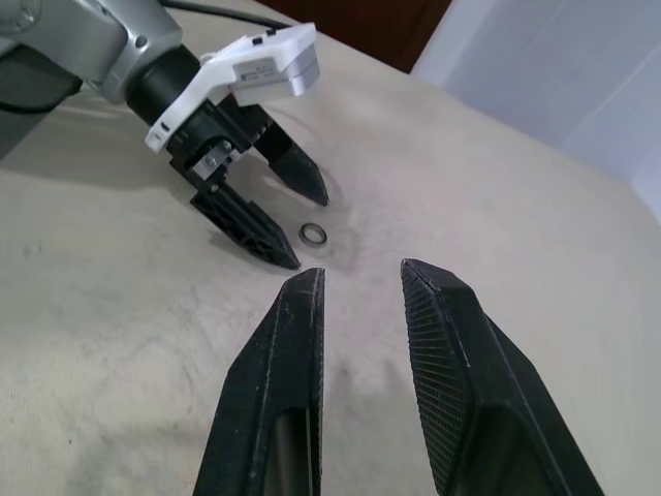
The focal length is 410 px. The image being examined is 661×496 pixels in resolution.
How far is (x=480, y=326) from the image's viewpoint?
69 mm

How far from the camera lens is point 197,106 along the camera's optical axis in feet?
0.713

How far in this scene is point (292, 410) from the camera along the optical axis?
5.8 cm

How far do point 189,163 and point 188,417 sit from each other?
0.135 m

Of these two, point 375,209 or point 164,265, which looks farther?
point 375,209

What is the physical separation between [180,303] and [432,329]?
167 mm

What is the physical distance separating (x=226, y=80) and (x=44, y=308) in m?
0.140

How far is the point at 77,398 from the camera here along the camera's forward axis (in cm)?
16.6

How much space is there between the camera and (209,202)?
235mm

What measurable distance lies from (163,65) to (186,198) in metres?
0.080

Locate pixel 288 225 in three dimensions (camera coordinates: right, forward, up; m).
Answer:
(-0.025, 0.282, 0.016)

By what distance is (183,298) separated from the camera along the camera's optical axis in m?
0.215

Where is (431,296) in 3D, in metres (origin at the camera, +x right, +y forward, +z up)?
(0.020, 0.077, -0.009)

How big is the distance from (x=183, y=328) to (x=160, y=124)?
11.0cm

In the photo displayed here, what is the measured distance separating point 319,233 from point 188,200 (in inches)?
3.56

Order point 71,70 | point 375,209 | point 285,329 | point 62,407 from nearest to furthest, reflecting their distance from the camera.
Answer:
point 285,329 < point 62,407 < point 71,70 < point 375,209

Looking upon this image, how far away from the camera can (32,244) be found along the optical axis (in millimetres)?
204

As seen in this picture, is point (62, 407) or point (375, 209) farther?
point (375, 209)

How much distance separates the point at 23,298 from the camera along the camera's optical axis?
0.184 metres

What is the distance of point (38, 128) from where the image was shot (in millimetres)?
254

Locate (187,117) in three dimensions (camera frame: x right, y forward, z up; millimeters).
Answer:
(-74, 218, 71)

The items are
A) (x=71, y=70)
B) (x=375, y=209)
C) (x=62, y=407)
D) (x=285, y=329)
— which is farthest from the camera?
(x=375, y=209)
